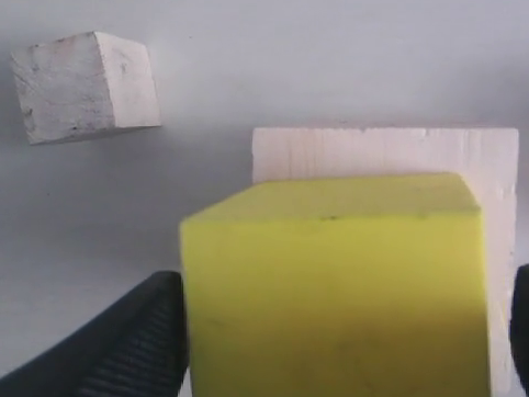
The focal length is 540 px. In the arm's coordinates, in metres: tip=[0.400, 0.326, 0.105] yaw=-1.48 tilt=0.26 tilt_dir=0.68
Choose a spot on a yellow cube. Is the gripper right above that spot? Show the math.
Yellow cube: at (336, 291)
Going straight down, the gripper lands at: (349, 310)
Error right in the image: about 0.000 m
Error up in the image: about 0.012 m
Image right, in the arm's axes = (cos(yaw), sin(yaw)) = (cos(-1.48), sin(-1.48)) = (0.091, -0.996)
Image up, in the arm's axes = (-sin(yaw), cos(yaw)) = (0.996, 0.091)
Move = error right * image right + error up * image up = 0.000 * (0.091, -0.996) + 0.012 * (0.996, 0.091) = (0.012, 0.001) m
Goal = tip + move = (0.400, 0.326) + (0.012, 0.001) = (0.412, 0.327) m
Distance to move = sqrt(0.012^2 + 0.001^2) = 0.012 m
Lined up (within 0.02 m)? 0.012 < 0.02, so yes
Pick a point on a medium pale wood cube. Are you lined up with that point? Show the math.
Medium pale wood cube: at (85, 86)
Going straight down, the gripper lands at: (349, 310)
Error right in the image: about -0.115 m
Error up in the image: about 0.046 m
Image right, in the arm's axes = (cos(yaw), sin(yaw)) = (cos(-1.48), sin(-1.48)) = (0.091, -0.996)
Image up, in the arm's axes = (-sin(yaw), cos(yaw)) = (0.996, 0.091)
Move = error right * image right + error up * image up = -0.115 * (0.091, -0.996) + 0.046 * (0.996, 0.091) = (0.035, 0.119) m
Goal = tip + move = (0.400, 0.326) + (0.035, 0.119) = (0.435, 0.445) m
Distance to move = sqrt(0.035^2 + 0.119^2) = 0.124 m
Lined up (within 0.02 m)? 0.124 >= 0.02, so no
